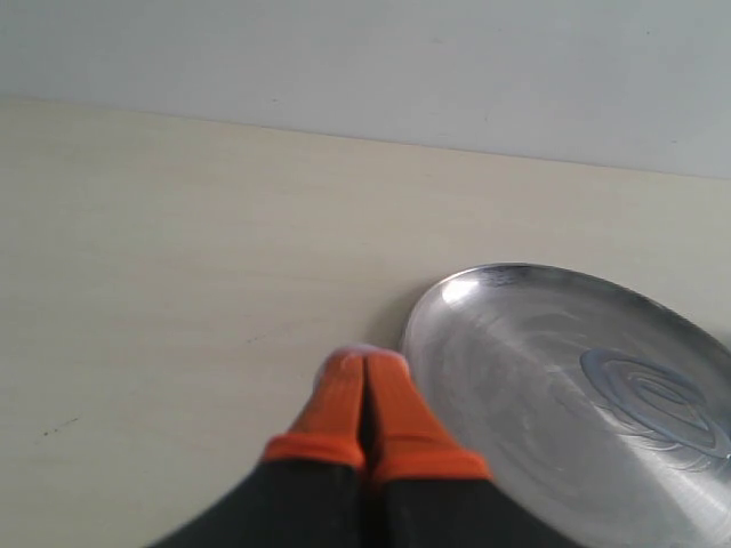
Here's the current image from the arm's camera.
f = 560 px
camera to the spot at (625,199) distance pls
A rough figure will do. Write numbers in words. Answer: sixty-four centimetres
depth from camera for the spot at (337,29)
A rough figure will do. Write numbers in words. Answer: sixty centimetres
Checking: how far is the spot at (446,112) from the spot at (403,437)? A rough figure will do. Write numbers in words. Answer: sixty-one centimetres
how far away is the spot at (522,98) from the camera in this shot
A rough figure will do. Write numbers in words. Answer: sixty-five centimetres
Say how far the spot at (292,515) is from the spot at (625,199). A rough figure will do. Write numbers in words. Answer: sixty-six centimetres
